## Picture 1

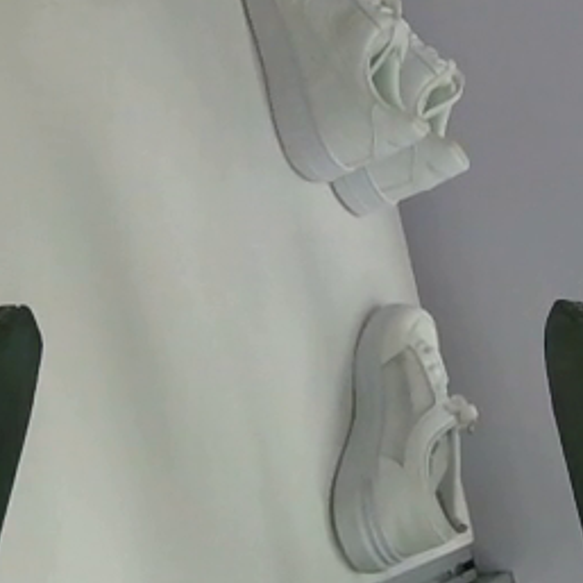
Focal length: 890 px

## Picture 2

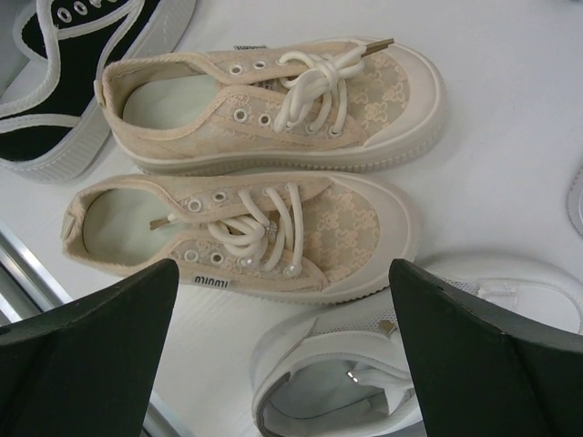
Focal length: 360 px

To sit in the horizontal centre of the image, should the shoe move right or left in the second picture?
right
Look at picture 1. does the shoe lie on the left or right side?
right
